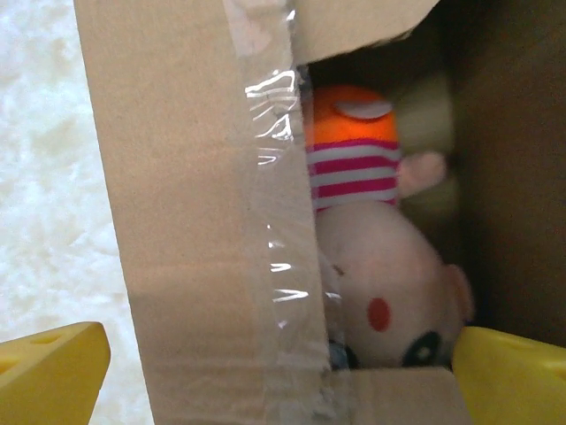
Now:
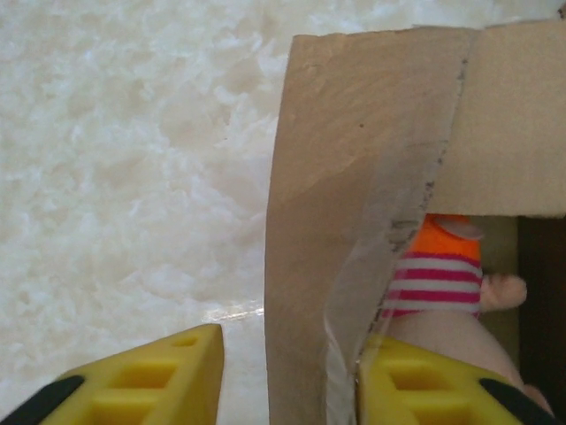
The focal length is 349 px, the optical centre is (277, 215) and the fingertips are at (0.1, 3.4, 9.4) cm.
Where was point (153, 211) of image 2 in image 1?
[93, 172]
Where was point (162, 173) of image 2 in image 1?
[93, 134]
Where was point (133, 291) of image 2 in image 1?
[84, 252]
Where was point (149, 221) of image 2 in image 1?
[90, 183]
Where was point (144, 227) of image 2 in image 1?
[86, 190]
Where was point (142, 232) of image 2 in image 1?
[85, 195]
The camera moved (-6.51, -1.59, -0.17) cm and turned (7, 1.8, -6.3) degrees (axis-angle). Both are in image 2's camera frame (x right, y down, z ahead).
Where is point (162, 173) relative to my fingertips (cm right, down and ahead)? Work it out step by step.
Same point in image 1: (93, 134)
Lens distortion: small
With the camera's turn undone = (93, 134) rotated by (-7, -1.8, 6.3) degrees = (91, 157)
Shift in x = 91 - 162 = -71 px
Pixels from centre = 91 - 277 = -186 px
Depth = (focal length * move right - pixels from centre * move ahead) / shift = (349 * (-6.51) - (-186) * (-0.17)) / (-71) = (-2271.99 - 31.62) / (-71) = -2303.61 / (-71) = 32.4 cm
Right of the camera = (x - centre x) * depth / focal length = (162 - 277) * 32.4 / 349 = -10.7 cm
Down from the camera = (y - centre y) * depth / focal length = (173 - 215) * 32.4 / 349 = -3.9 cm
From the fingertips = (right, down, depth) - fingertips = (-10.7, -3.9, 32.4) - (0.1, 3.4, 9.4) = (-10.8, -7.3, 23.0) cm
Between the fingers? no
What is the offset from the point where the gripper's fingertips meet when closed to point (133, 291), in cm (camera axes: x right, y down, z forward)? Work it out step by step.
Same point in image 1: (84, 252)
Lens distortion: small
With the camera's turn undone = (84, 252) rotated by (-7, -1.8, 6.3) degrees = (61, 274)
Shift in x = 61 - 133 = -72 px
Pixels from centre = 61 - 277 = -216 px
Depth = (focal length * move right - pixels from centre * move ahead) / shift = (349 * (-6.51) - (-216) * (-0.17)) / (-72) = (-2271.99 - 36.72) / (-72) = -2308.71 / (-72) = 32.1 cm
Right of the camera = (x - centre x) * depth / focal length = (133 - 277) * 32.1 / 349 = -13.2 cm
Down from the camera = (y - centre y) * depth / focal length = (291 - 215) * 32.1 / 349 = 7.0 cm
From the fingertips = (right, down, depth) - fingertips = (-13.2, 7.0, 32.1) - (0.1, 3.4, 9.4) = (-13.3, 3.6, 22.7) cm
Between the fingers? no
